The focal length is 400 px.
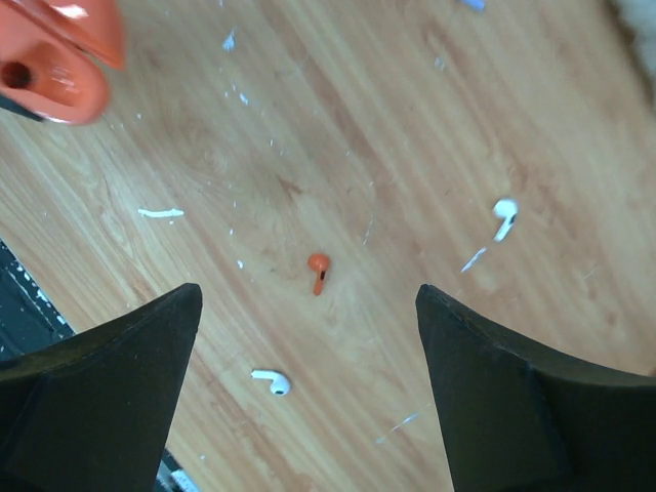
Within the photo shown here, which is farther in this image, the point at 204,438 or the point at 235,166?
the point at 204,438

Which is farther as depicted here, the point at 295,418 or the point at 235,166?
the point at 295,418

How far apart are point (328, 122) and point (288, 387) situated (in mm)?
210

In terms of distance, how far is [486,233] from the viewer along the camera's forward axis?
12.66 inches

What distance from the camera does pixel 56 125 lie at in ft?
0.96

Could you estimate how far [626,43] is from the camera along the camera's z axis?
31.2cm

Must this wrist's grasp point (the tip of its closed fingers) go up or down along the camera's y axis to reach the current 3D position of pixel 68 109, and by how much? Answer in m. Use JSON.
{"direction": "up", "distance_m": 0.057}

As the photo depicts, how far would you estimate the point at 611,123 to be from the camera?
0.32m

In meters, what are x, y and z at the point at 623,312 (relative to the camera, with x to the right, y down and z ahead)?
(0.255, 0.059, 0.337)

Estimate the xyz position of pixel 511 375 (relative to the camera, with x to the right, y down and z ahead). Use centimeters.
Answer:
(3.7, 2.6, 7.7)

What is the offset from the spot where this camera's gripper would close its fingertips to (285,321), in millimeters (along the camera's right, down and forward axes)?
(-25, 43, 170)

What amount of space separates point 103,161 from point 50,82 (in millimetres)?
212

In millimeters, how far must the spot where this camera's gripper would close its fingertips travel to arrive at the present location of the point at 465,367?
65

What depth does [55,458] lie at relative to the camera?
7.1cm

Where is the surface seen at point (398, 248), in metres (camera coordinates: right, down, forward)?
(0.058, 0.004, 0.318)

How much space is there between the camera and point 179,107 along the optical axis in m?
0.30

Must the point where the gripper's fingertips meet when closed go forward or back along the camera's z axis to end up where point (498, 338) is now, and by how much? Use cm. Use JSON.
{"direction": "back", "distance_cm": 5.5}

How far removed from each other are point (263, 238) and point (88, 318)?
0.494 feet

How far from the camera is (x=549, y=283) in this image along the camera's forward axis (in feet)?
1.08

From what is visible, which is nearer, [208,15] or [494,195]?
[208,15]

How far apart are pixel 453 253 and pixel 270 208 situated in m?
0.15

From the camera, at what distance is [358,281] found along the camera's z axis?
12.56 inches

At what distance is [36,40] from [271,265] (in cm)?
22.5

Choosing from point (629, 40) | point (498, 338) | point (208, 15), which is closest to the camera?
point (498, 338)

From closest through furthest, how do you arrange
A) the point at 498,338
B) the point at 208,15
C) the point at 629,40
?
the point at 498,338 < the point at 208,15 < the point at 629,40

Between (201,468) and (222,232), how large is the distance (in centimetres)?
19.8

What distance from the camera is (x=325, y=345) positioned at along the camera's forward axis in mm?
323
